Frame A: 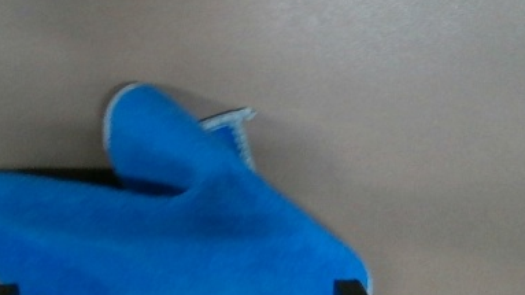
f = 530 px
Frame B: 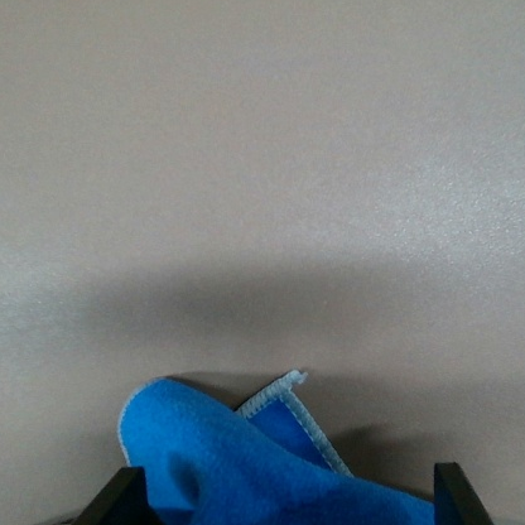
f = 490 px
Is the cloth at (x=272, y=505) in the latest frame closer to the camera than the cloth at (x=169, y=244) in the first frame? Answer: Yep
